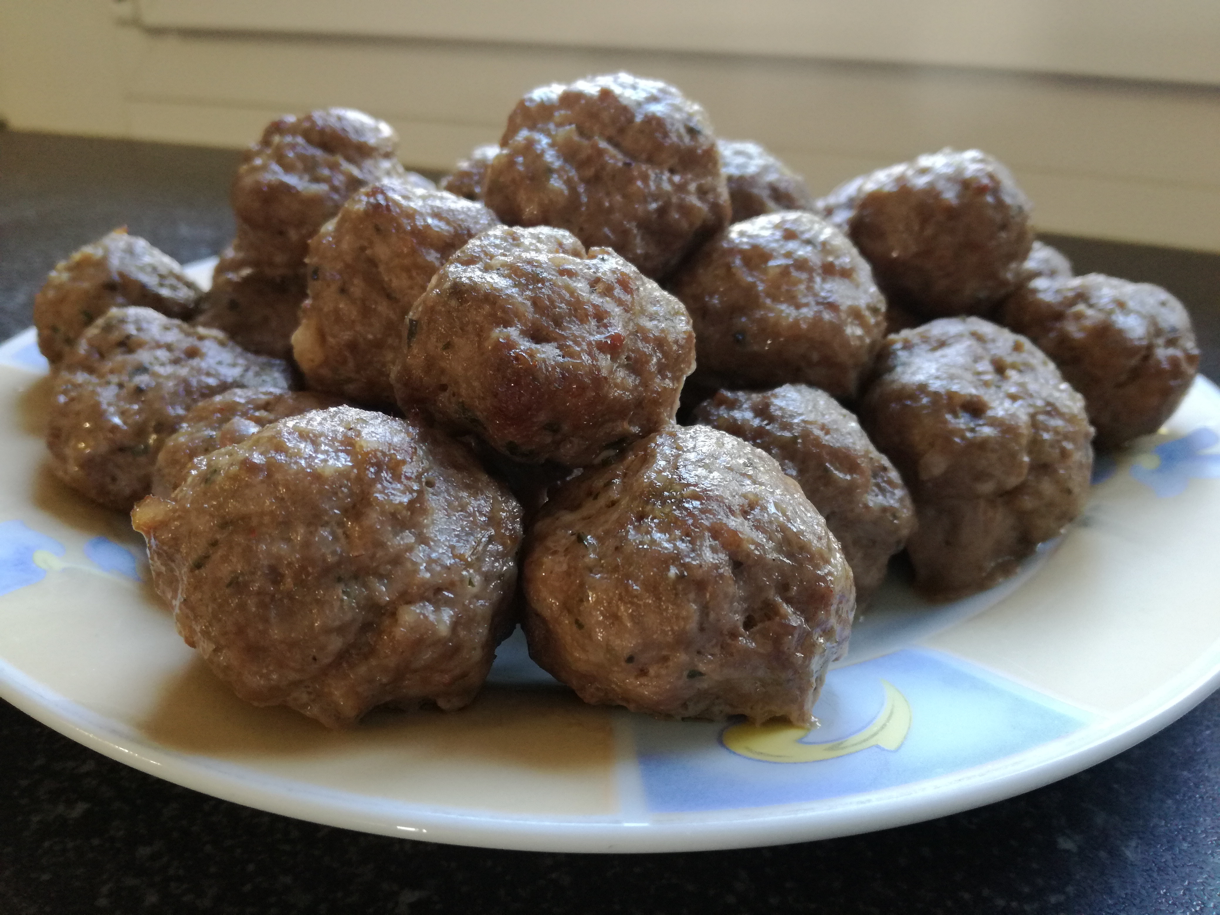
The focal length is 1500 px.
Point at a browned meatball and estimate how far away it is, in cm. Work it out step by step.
Pixel: (340, 564)
Edge pixels: (150, 545), (513, 582)
Span in pixels = √((513 − 150)² + (582 − 545)²) = 365 px
Physical span ≈ 4.1 cm
Depth = focal length × physical span / span in pixels = 1500 × 4.1 / 365 = 16.8 cm
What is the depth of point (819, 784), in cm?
15.9
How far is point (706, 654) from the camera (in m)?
0.168
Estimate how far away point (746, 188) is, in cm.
24.6
